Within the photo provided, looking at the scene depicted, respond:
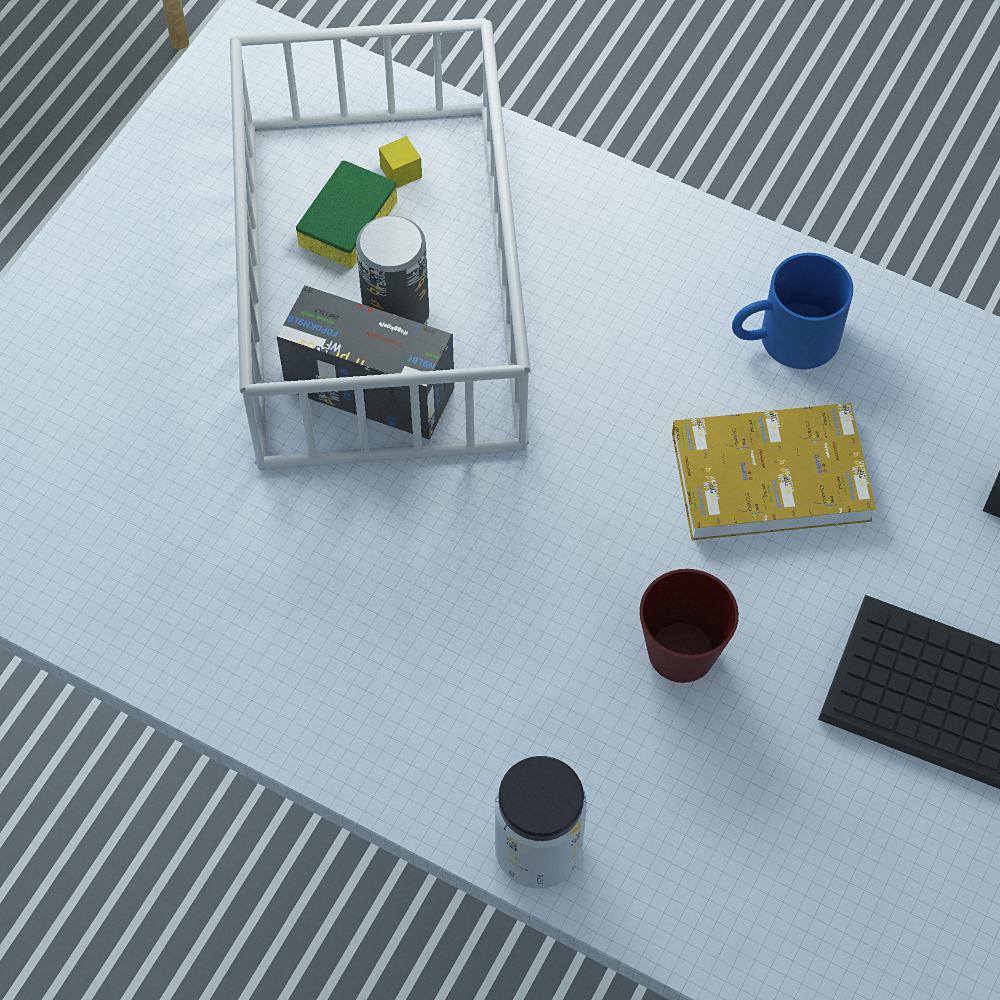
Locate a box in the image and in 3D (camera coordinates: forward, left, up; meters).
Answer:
(365, 350), at (1.892, 0.125, 0.139)

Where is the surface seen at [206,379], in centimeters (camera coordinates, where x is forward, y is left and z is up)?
(198.9, 28.7, 11.8)

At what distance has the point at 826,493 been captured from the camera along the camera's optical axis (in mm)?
1900

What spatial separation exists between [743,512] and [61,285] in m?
0.721

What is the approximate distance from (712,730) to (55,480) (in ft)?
2.176

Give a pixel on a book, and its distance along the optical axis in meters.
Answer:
(772, 471), 1.911 meters

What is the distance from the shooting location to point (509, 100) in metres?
3.081

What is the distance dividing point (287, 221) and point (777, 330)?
20.27 inches

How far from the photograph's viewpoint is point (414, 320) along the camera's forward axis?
198.9 centimetres

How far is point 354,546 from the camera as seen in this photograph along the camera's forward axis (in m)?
1.899

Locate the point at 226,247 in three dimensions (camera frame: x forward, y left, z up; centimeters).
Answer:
(206.6, 27.8, 25.7)

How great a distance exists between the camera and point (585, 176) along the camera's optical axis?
211.1cm

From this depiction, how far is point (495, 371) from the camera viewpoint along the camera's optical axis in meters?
1.826

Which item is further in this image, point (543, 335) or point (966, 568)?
point (543, 335)

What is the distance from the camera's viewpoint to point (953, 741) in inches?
70.34

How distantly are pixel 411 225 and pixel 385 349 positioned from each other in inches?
5.03

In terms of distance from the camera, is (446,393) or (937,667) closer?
(937,667)

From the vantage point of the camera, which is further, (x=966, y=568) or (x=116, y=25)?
(x=116, y=25)

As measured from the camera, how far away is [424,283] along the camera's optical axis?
6.426 feet
